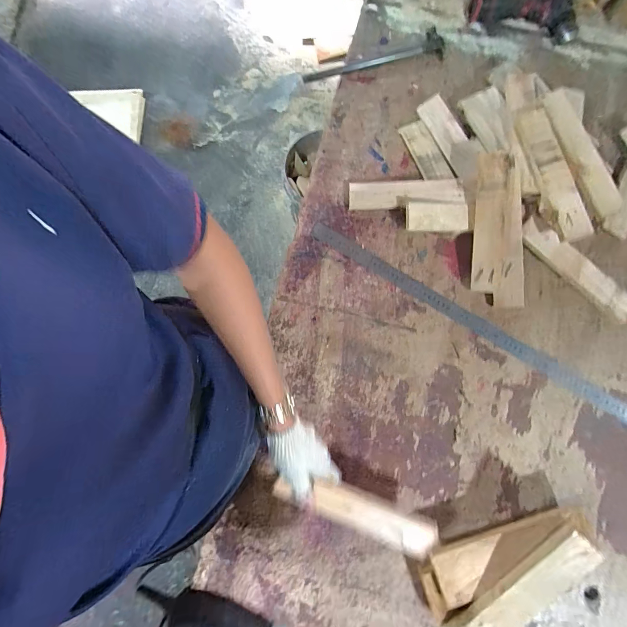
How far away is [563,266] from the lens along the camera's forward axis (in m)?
0.60

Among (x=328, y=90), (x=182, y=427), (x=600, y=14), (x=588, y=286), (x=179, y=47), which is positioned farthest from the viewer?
(x=179, y=47)

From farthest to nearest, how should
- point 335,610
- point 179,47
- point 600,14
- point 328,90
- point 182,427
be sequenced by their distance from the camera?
point 179,47 > point 328,90 > point 600,14 > point 335,610 > point 182,427

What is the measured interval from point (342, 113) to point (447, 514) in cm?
75.6

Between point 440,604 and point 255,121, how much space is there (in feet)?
5.36

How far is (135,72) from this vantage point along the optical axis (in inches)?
66.06

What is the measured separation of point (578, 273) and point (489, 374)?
0.23m

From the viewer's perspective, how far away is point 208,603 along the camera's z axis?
0.37 meters

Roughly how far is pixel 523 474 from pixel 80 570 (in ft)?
2.02

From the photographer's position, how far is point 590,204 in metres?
0.59

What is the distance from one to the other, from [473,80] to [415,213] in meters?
0.32

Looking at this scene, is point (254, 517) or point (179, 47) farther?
point (179, 47)

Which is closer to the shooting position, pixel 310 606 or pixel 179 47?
pixel 310 606

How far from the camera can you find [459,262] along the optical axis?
0.63 metres

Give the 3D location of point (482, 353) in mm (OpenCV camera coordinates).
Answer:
(295, 71, 603)

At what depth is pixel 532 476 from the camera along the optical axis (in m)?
0.57

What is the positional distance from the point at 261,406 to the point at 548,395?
486mm

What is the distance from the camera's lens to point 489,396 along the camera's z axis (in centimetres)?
59.0

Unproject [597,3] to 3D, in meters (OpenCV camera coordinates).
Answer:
(0.539, -0.588, 0.654)

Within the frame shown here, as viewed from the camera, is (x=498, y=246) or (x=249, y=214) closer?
(x=498, y=246)

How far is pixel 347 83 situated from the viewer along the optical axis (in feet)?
2.27

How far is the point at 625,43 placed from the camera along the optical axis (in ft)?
2.22

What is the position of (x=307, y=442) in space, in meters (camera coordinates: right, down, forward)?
(-0.008, 0.178, 0.475)
